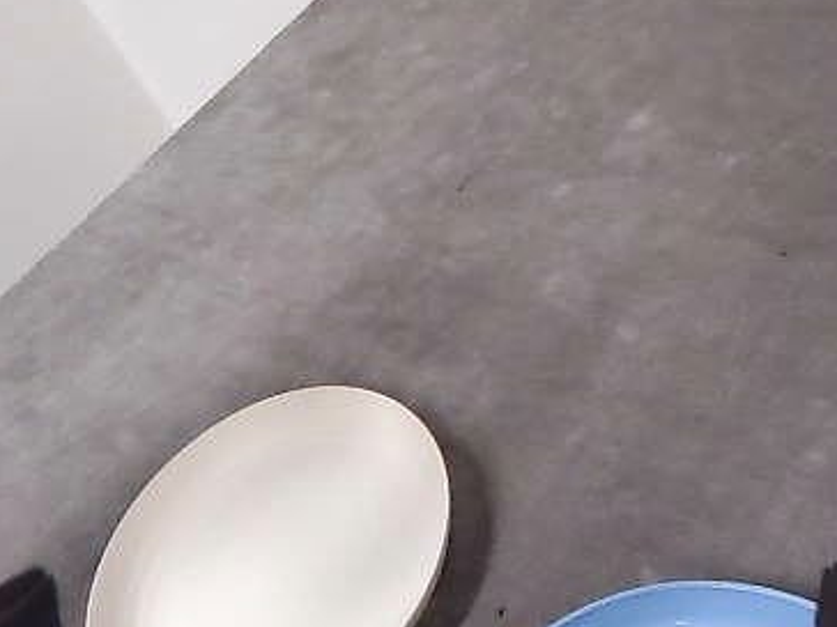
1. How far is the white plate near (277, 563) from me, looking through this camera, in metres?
0.533
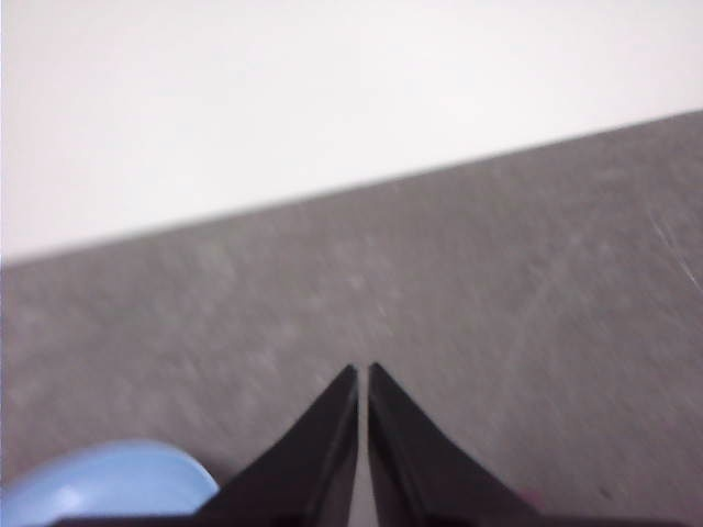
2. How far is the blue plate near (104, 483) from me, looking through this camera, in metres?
0.320
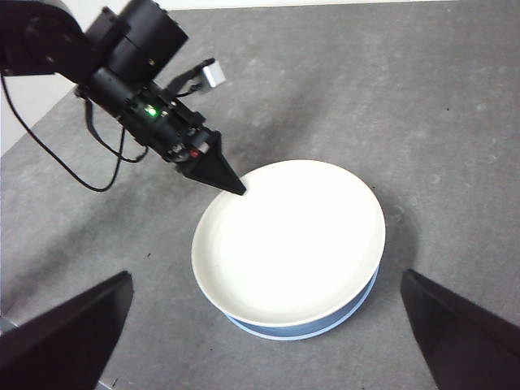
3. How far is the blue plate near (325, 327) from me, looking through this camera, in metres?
0.351
